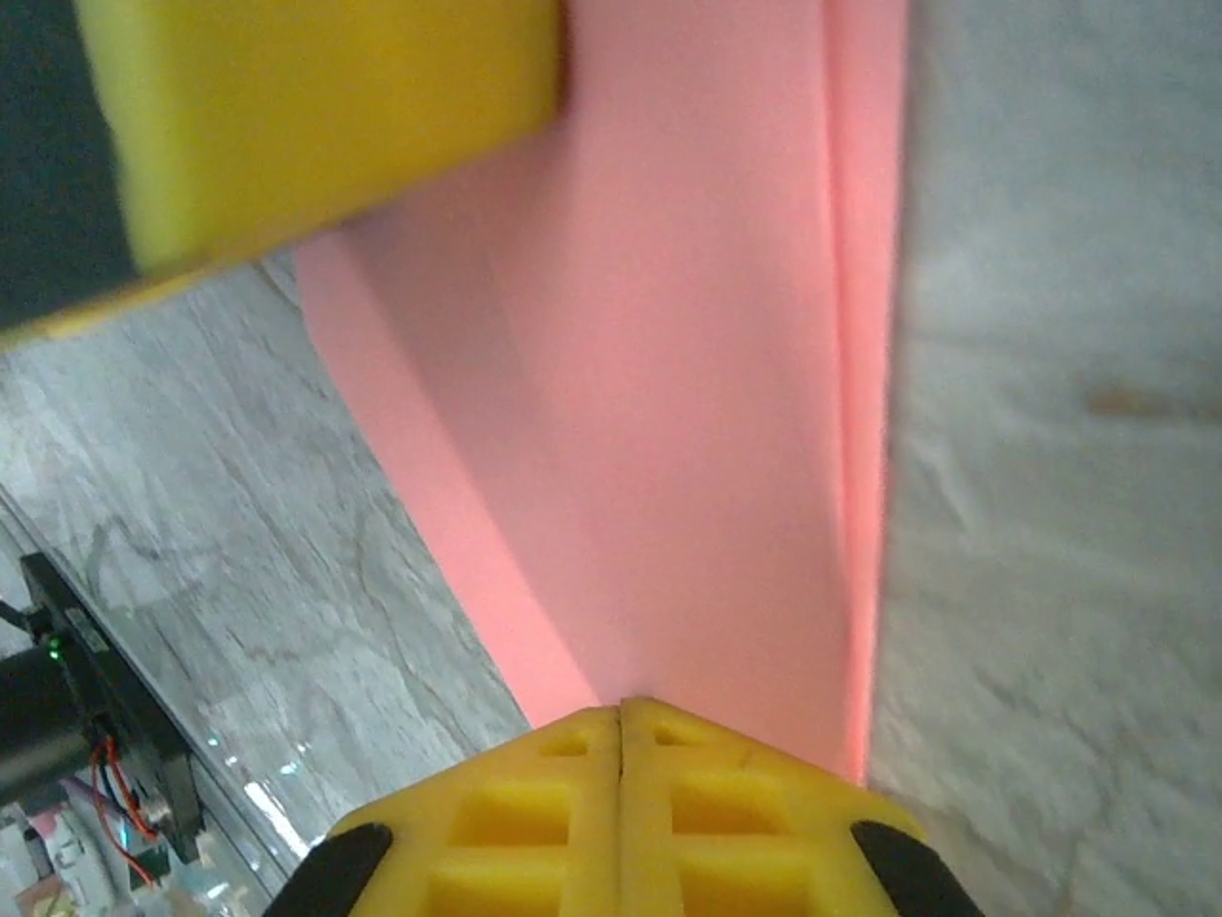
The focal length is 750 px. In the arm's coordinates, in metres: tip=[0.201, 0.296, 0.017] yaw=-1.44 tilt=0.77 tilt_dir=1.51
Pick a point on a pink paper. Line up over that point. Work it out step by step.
Pink paper: pixel (604, 344)
Spot straight below the gripper: (637, 730)
Gap right in the picture ≈ -0.003 m
Gap up in the picture ≈ 0.049 m
Picture right, in the arm's axes = (cos(yaw), sin(yaw)) = (cos(-1.44), sin(-1.44)) = (0.130, -0.991)
Picture up, in the arm's axes = (-sin(yaw), cos(yaw)) = (0.991, 0.130)
Move = gap right * picture right + gap up * picture up = -0.003 * (0.130, -0.991) + 0.049 * (0.991, 0.130) = (0.048, 0.009) m
New position = tip + move = (0.201, 0.296) + (0.048, 0.009) = (0.249, 0.305) m
Distance to move = sqrt(0.048^2 + 0.009^2) = 0.049 m
Lined up already (within 0.02 m)? 0.049 >= 0.02, so no
